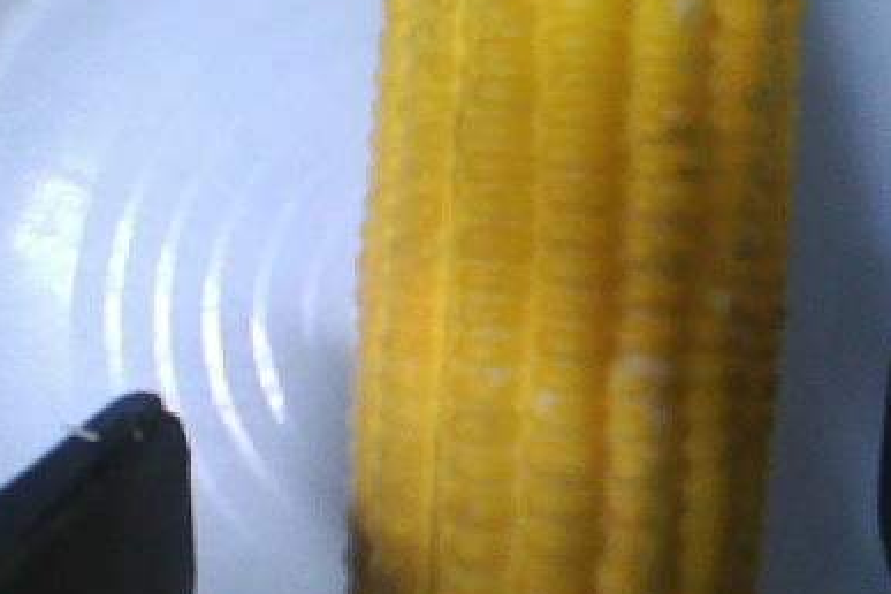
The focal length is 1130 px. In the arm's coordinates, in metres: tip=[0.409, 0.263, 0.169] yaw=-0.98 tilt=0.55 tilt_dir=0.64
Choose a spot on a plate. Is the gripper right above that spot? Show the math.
Plate: at (81, 74)
Where the gripper would land: (551, 468)
Offset right in the picture ≈ -0.066 m
Offset up in the picture ≈ 0.053 m
Picture right, in the arm's axes = (cos(yaw), sin(yaw)) = (cos(-0.98), sin(-0.98)) = (0.557, -0.830)
Picture up, in the arm's axes = (-sin(yaw), cos(yaw)) = (0.830, 0.557)
Move = offset right · picture right + offset up · picture up = -0.066 · (0.557, -0.830) + 0.053 · (0.830, 0.557) = (0.007, 0.084) m
New position = tip + move = (0.409, 0.263) + (0.007, 0.084) = (0.416, 0.347) m
Distance to move = √(0.007² + 0.084²) = 0.084 m
Lined up (within 0.02 m)? 0.084 ≥ 0.02, so no
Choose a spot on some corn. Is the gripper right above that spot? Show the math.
Corn: at (572, 254)
Where the gripper would land: (551, 468)
Offset right in the picture ≈ 0.002 m
Offset up in the picture ≈ 0.021 m
Picture right, in the arm's axes = (cos(yaw), sin(yaw)) = (cos(-0.98), sin(-0.98)) = (0.557, -0.830)
Picture up, in the arm's axes = (-sin(yaw), cos(yaw)) = (0.830, 0.557)
Move = offset right · picture right + offset up · picture up = 0.002 · (0.557, -0.830) + 0.021 · (0.830, 0.557) = (0.019, 0.010) m
New position = tip + move = (0.409, 0.263) + (0.019, 0.010) = (0.428, 0.273) m
Distance to move = √(0.019² + 0.010²) = 0.021 m
Lined up (within 0.02 m)? 0.021 ≥ 0.02, so no
